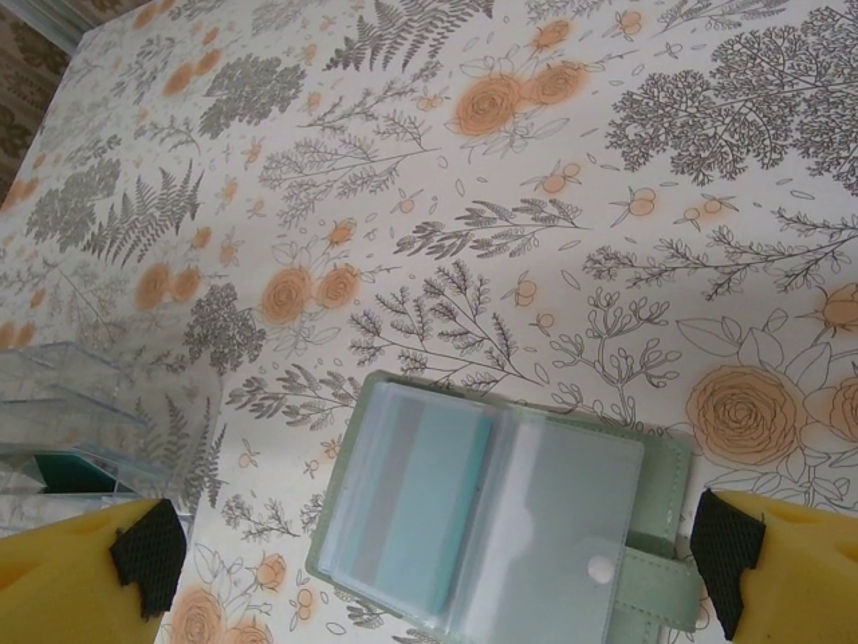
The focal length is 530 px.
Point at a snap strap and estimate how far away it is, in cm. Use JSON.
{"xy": [630, 592], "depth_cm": 18.9}
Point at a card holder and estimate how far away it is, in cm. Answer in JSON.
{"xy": [536, 537], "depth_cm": 21.1}
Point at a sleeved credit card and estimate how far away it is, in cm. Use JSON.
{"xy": [410, 503], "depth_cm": 23.6}
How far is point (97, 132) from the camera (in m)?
0.565
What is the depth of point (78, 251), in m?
0.490
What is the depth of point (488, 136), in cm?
30.6
